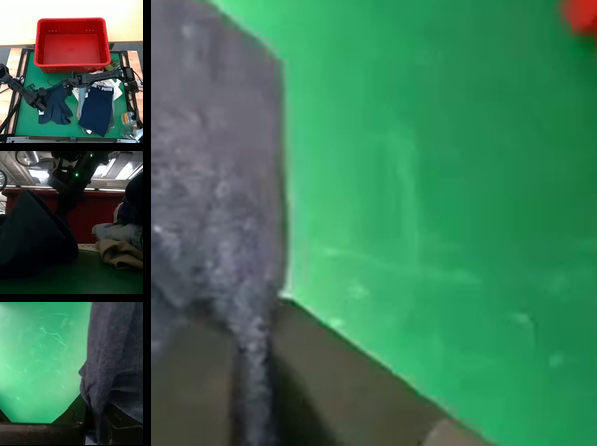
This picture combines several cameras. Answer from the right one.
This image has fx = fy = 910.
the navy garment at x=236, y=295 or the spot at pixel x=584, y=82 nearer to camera The navy garment at x=236, y=295.
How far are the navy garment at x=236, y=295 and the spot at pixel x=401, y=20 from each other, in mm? 135 millimeters.
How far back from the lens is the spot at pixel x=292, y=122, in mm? 208 millimeters.
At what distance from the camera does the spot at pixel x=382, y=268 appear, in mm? 208 millimeters.
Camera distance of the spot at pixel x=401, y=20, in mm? 224 millimeters.
